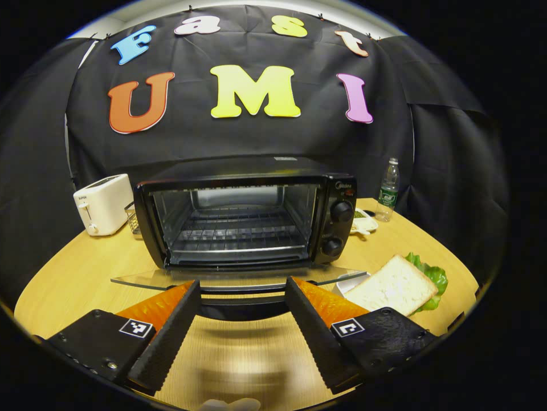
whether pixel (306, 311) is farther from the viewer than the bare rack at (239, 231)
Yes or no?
No.
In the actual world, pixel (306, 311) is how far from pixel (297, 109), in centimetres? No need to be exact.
About 67 centimetres.
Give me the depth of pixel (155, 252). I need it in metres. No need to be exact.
About 0.23 metres.
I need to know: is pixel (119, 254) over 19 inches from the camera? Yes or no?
No.
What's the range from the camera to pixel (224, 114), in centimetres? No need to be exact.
About 52 centimetres.
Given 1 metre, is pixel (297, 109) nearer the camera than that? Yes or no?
Yes.
